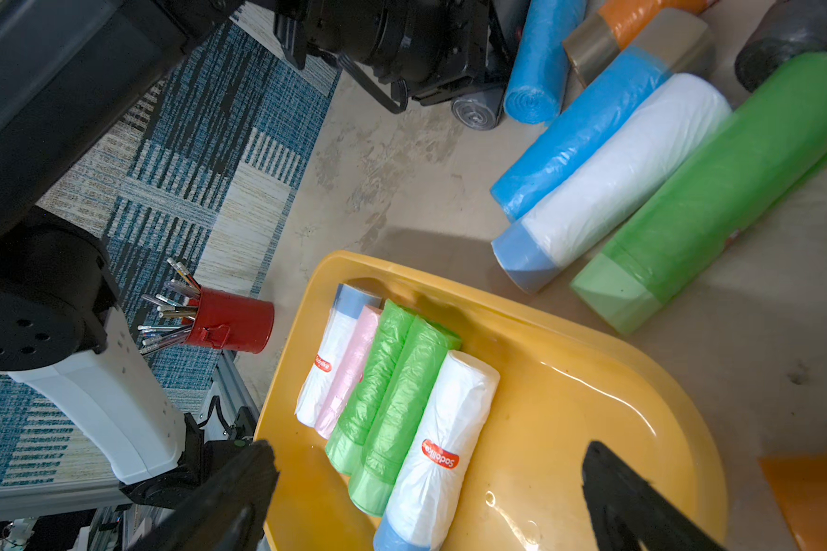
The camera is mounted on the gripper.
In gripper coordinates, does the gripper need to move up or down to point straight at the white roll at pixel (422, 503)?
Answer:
down
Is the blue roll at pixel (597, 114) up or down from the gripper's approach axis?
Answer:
up
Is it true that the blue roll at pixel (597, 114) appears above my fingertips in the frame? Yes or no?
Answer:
yes
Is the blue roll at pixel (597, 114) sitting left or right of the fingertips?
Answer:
right
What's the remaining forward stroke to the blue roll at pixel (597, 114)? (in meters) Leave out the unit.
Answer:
0.175
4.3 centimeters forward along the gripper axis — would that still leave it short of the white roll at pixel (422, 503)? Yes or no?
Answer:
yes
